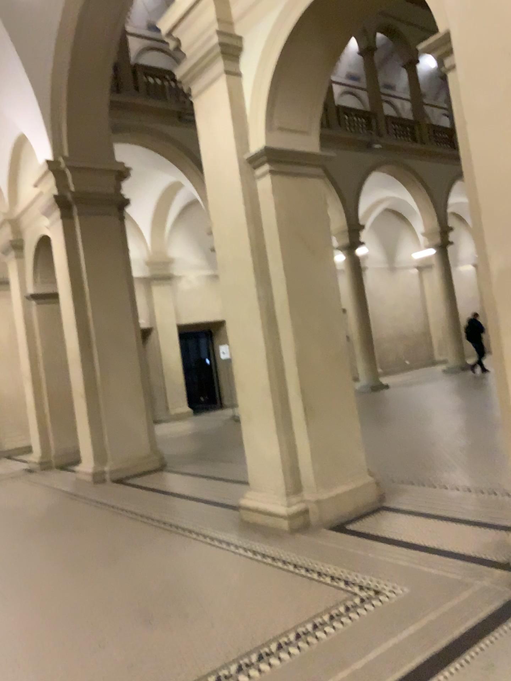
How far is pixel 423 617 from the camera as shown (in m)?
3.03

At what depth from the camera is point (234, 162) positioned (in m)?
4.94

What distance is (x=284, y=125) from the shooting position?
191 inches

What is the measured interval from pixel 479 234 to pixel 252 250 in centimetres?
206

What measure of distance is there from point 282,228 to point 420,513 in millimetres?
2662

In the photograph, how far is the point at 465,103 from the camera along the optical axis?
3.10 metres

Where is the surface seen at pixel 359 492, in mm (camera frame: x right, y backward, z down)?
(912, -4945, 1382)

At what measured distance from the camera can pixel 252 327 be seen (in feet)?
15.9

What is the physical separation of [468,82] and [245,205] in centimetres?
222

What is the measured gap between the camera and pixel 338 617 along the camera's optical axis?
3180mm

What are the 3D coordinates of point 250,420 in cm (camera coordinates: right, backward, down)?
(-4, -498, 76)

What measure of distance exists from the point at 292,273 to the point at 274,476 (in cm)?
174

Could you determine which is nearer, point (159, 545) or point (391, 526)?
point (391, 526)

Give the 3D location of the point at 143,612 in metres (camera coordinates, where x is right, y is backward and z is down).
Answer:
(-0.70, -3.60, 1.77)

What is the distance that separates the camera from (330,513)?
4.80 metres

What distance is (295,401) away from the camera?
4.77 meters

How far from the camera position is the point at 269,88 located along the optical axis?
185 inches

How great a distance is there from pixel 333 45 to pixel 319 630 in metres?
4.33

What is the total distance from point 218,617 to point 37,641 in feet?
3.60
